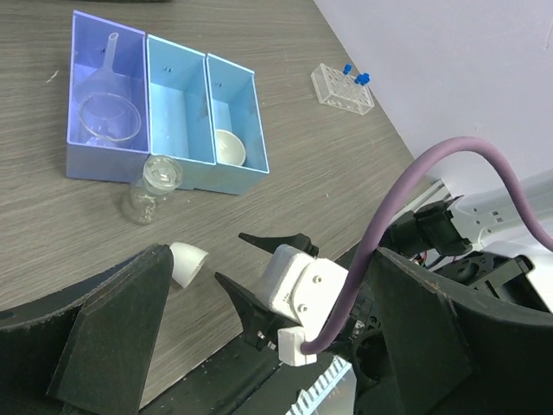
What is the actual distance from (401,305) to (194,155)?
1.222ft

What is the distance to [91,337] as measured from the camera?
83 mm

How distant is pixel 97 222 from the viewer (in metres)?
0.359

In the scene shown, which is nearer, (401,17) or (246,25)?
(246,25)

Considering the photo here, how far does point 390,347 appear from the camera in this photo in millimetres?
122

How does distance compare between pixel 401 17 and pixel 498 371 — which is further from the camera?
pixel 401 17

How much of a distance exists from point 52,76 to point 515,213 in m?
0.587

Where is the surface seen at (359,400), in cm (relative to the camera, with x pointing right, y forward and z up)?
(5.1, 20.9, -11.9)

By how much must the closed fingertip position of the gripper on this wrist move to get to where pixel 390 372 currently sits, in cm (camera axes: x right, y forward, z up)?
(7.4, 6.3, -8.4)

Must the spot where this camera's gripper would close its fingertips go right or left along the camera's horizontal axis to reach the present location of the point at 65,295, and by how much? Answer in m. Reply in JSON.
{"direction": "left", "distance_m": 0.052}

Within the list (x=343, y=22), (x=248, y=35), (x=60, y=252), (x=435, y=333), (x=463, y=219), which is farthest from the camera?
(x=343, y=22)

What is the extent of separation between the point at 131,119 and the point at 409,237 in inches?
18.37

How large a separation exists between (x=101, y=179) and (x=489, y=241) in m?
0.506

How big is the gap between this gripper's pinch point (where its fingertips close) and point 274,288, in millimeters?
67

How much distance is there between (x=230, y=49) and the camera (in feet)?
1.943

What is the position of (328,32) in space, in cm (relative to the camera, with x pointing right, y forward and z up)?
(12.7, 82.8, 43.4)

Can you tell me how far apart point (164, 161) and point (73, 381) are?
0.912ft

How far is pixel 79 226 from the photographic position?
348 mm

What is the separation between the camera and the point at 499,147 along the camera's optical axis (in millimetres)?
727

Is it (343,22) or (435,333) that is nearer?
(435,333)

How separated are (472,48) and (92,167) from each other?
0.747 metres

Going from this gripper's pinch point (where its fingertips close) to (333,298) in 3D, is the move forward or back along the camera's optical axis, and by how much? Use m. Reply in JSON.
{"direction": "forward", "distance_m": 0.070}

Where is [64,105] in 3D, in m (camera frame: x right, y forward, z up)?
(-0.246, 0.388, 0.121)

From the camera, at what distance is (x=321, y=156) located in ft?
2.031

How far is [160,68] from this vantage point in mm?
446

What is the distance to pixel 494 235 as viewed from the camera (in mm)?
459

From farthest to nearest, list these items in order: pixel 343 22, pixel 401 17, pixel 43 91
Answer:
pixel 343 22 → pixel 401 17 → pixel 43 91
